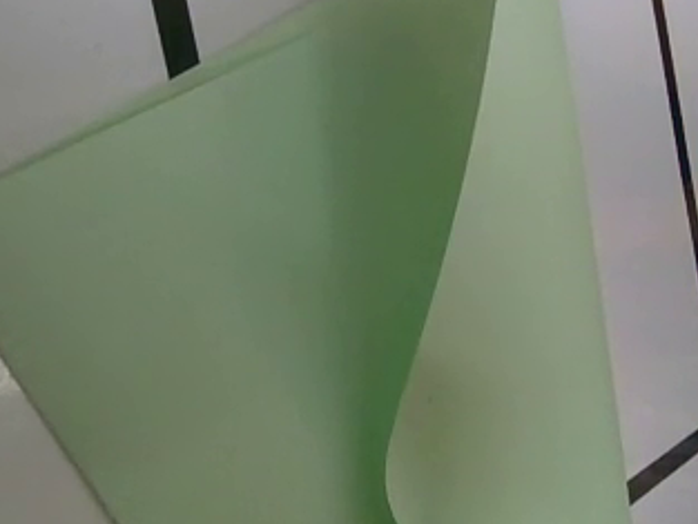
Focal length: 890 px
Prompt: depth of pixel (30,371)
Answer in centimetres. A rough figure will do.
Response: It's roughly 8 centimetres from the lens.

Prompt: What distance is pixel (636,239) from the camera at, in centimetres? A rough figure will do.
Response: Approximately 14 centimetres.

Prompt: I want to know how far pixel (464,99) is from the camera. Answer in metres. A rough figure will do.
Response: Around 0.11 metres.

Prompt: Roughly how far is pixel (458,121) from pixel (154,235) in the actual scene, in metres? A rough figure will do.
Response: About 0.04 metres.

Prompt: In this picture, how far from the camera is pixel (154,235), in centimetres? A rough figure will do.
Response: Roughly 8 centimetres.

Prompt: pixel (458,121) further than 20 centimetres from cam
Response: no

